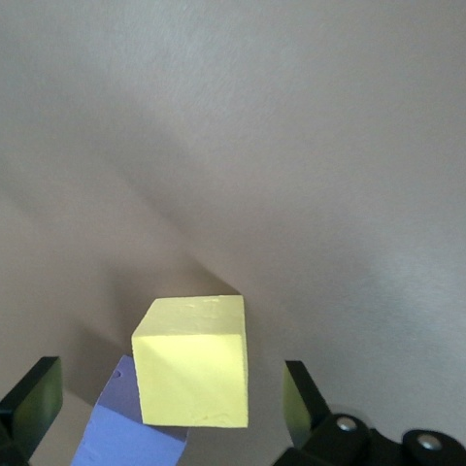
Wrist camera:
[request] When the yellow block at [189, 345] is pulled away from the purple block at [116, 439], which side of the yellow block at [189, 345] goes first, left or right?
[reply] Right
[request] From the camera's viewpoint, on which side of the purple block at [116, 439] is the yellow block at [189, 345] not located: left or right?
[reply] Left
